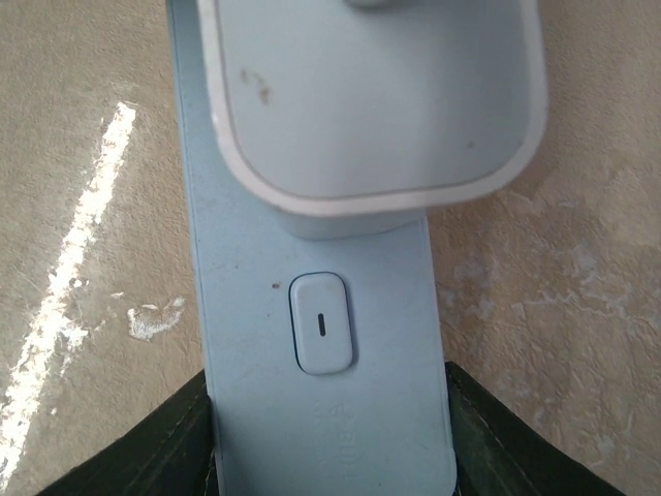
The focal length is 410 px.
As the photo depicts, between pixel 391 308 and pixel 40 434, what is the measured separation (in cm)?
9.1

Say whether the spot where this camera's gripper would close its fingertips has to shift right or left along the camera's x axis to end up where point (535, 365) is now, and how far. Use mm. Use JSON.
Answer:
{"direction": "right", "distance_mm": 53}

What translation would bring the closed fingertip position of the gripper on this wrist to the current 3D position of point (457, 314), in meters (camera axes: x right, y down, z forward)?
(0.033, -0.015, 0.012)

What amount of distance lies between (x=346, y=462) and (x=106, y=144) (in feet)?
0.328

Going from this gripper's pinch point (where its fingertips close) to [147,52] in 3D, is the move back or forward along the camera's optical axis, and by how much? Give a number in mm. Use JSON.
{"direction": "forward", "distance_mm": 20}

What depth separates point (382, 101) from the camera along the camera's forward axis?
0.156 ft

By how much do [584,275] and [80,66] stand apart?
15.3cm

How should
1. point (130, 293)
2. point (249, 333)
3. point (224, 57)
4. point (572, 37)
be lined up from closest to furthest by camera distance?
point (224, 57), point (249, 333), point (130, 293), point (572, 37)

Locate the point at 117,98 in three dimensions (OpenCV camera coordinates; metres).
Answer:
(-0.060, -0.041, 0.112)

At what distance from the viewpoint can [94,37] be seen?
0.377ft

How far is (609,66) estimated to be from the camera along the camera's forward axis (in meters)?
0.123

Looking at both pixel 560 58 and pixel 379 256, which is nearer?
pixel 379 256

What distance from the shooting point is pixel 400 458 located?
74 mm

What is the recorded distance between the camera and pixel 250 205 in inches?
2.98

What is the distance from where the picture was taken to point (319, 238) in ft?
0.234

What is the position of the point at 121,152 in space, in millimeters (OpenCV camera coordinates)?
(-57, -25, 110)

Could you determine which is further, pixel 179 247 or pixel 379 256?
pixel 179 247

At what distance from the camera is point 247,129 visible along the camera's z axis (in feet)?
0.153

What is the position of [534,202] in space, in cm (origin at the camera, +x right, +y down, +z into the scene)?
(5.8, -1.2, 11.4)

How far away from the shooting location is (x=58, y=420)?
0.319 ft

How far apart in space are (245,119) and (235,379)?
0.048m

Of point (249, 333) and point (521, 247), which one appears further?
point (521, 247)

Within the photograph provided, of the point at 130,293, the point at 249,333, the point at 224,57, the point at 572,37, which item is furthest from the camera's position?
the point at 572,37

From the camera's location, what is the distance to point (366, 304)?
0.247ft

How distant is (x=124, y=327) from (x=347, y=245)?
6.5cm

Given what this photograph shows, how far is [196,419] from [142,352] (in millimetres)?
39

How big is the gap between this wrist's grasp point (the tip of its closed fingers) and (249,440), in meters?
0.027
